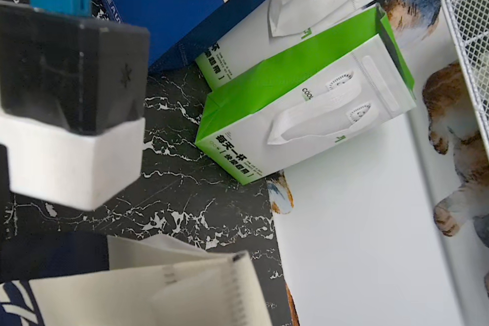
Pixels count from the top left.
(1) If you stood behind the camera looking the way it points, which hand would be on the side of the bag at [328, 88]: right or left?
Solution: right
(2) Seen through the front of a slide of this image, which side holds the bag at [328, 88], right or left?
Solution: right
